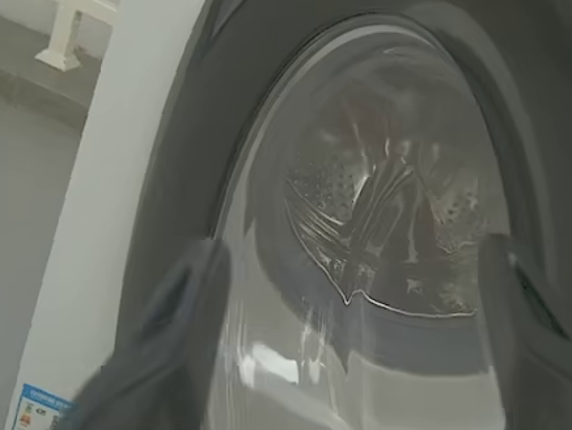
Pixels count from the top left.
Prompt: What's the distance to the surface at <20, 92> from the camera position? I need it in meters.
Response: Around 1.258 m.

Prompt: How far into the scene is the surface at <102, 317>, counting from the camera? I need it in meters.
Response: Roughly 0.585 m from the viewpoint.

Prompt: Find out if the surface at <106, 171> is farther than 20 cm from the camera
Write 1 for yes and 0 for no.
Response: 1

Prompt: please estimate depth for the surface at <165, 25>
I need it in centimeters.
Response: 45.0 cm or so.

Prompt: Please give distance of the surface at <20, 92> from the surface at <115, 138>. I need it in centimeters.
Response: roughly 86.2 cm

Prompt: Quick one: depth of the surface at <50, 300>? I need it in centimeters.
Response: The depth is 58.6 cm.

